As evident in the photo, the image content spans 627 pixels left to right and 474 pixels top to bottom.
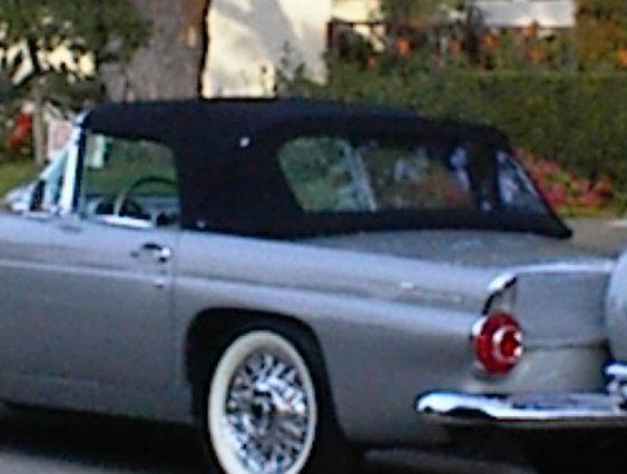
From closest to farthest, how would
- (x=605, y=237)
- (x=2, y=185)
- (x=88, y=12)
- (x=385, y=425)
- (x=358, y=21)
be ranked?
(x=385, y=425), (x=605, y=237), (x=88, y=12), (x=2, y=185), (x=358, y=21)

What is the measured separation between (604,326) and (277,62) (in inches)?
955

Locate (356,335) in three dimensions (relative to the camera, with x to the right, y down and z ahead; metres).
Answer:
(0.16, 0.36, 10.08)

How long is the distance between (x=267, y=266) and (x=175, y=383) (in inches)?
27.0

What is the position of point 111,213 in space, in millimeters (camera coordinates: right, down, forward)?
(-821, -98, 11375)

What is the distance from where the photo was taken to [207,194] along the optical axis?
10.9m

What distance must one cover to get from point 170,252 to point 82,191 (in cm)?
83

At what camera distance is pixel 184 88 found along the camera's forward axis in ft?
80.4

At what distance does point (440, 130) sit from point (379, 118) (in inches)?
11.8

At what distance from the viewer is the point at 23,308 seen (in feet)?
37.6

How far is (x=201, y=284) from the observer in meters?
10.7

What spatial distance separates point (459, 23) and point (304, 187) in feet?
74.4

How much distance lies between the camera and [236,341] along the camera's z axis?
1064 cm

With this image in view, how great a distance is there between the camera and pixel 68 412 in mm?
12163

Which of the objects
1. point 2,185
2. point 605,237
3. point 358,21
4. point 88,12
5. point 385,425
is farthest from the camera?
point 358,21

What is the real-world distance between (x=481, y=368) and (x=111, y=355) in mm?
1942

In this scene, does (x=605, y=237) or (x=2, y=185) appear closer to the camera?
(x=605, y=237)

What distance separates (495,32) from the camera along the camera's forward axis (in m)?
33.2

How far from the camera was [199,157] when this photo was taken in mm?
11038

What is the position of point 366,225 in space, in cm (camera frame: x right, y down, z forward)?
(21, -5, 1088)

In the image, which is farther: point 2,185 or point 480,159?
point 2,185

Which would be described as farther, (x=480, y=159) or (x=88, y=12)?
(x=88, y=12)

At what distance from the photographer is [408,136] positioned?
11.5m
